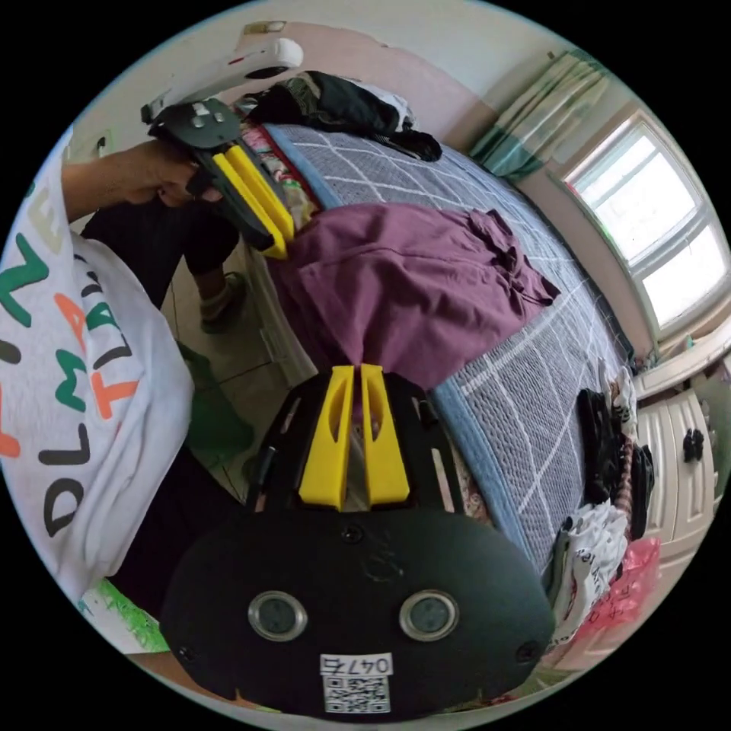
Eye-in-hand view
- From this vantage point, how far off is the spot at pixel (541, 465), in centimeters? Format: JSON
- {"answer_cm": 25.7}
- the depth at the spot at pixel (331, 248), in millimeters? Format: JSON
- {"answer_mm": 208}
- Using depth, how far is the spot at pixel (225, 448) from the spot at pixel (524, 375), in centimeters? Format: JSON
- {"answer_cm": 64.7}
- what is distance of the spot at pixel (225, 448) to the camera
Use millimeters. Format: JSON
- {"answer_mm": 431}
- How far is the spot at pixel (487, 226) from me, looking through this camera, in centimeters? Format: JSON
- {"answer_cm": 41.2}
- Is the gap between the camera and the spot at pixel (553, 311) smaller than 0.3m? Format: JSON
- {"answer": false}
